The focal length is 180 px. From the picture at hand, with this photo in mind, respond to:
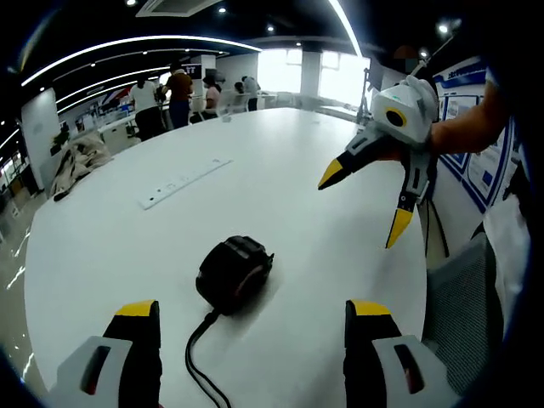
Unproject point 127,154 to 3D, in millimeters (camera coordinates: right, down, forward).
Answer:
(-615, -284, 628)

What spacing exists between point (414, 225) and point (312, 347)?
392mm

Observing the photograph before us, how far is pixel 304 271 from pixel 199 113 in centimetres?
324.8

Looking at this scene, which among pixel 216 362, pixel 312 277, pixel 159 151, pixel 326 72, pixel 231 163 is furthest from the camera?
pixel 326 72

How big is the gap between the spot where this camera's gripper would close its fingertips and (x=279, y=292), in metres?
0.12

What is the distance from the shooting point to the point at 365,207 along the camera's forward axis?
374mm

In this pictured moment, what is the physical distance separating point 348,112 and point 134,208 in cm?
297.9

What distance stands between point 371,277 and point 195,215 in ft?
1.08

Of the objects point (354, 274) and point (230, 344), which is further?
point (354, 274)

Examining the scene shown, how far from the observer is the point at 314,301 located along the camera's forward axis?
0.21m

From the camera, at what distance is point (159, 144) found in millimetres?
680

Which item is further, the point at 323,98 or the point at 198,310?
the point at 323,98

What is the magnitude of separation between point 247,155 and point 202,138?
0.30m

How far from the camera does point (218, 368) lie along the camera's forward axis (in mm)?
143

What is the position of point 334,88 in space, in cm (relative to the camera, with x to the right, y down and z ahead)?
(208.7, -357.8, 381.8)

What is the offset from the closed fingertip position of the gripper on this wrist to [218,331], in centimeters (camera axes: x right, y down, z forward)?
(-5.4, 8.0, 6.3)

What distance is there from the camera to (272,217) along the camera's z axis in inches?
13.22

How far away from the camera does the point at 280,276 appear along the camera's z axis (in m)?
0.24

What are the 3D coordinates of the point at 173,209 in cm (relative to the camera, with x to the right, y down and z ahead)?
(-17.9, -1.3, 34.3)

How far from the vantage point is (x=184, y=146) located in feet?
2.08

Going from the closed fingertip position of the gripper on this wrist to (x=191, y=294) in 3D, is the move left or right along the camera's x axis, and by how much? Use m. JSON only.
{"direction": "left", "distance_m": 0.095}

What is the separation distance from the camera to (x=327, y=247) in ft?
0.93

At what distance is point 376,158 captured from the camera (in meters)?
0.21

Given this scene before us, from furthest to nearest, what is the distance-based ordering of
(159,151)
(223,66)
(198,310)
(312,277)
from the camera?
(223,66)
(159,151)
(312,277)
(198,310)

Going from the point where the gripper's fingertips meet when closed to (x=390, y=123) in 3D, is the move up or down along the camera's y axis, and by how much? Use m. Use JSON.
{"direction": "up", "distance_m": 0.170}

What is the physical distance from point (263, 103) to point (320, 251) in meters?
5.13
